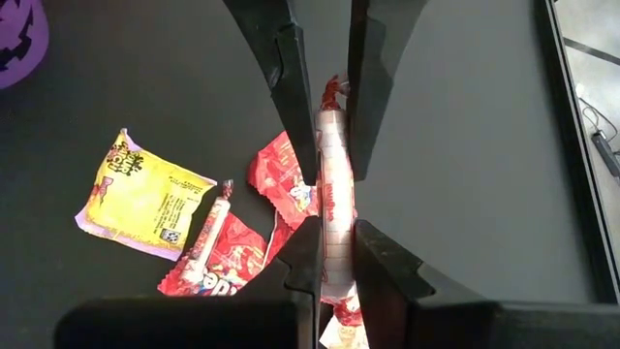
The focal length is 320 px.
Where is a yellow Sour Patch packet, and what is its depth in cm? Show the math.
Position in the image: (147, 192)
Opposite edges: (97, 175), (189, 222)
Apparent size = √((189 − 97)² + (222 − 175)²) = 103 px
True size ≈ 6.8 cm
Distance = focal length × true size / apparent size = 320 × 6.8 / 103 = 21.1 cm
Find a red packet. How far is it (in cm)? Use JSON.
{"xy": [274, 175], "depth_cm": 25.6}
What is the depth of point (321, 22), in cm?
32.6
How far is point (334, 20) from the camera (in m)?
0.333
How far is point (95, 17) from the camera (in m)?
0.247
